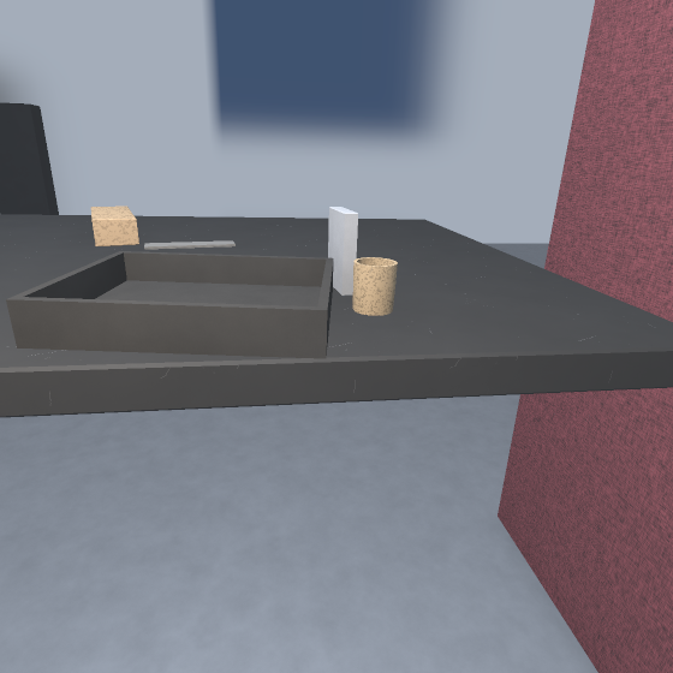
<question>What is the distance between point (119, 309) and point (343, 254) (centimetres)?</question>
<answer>18</answer>
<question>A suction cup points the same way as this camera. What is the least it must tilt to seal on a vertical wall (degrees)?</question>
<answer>21</answer>
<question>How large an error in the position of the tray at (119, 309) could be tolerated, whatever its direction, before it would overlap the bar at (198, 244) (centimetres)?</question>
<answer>16</answer>
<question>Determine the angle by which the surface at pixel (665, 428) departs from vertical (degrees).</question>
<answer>0</answer>
